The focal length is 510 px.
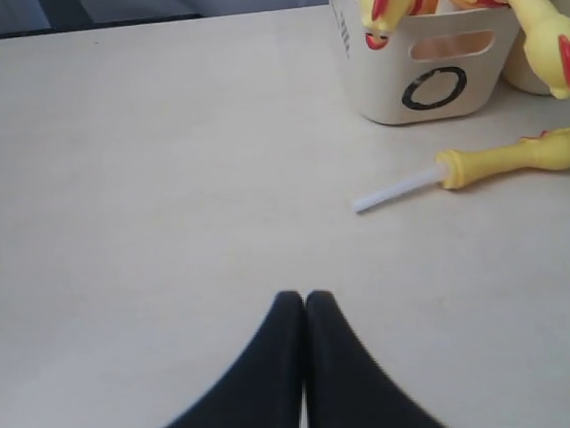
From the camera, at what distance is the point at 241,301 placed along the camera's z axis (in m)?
0.444

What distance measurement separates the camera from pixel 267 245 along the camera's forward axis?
0.476m

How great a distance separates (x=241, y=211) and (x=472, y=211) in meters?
0.224

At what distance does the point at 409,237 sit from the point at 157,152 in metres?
0.284

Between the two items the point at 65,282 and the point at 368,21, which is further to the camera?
the point at 65,282

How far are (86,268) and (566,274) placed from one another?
1.398 feet

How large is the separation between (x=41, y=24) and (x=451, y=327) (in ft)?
3.328

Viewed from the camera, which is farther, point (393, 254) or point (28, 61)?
point (28, 61)

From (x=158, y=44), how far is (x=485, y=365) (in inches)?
21.58

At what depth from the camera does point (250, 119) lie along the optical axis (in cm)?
57.9

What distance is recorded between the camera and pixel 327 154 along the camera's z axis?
1.770 ft

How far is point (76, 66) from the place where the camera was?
2.153 feet

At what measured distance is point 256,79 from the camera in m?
0.620

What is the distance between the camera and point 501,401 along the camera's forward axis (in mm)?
382

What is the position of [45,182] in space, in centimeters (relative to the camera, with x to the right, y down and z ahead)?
(-24.8, -3.4, 53.9)

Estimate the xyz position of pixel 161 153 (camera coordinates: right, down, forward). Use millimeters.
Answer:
(-134, -66, 555)

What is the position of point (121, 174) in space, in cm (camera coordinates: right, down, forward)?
(-17.2, -4.1, 53.9)

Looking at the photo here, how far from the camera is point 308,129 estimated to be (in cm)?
56.3

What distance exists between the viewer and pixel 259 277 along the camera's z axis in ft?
1.496

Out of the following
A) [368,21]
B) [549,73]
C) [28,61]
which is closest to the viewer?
[549,73]

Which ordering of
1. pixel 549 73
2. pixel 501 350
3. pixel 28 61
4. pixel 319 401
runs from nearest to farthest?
pixel 319 401 < pixel 549 73 < pixel 501 350 < pixel 28 61

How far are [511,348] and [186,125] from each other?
39.9 centimetres

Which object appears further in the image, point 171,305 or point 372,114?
point 372,114
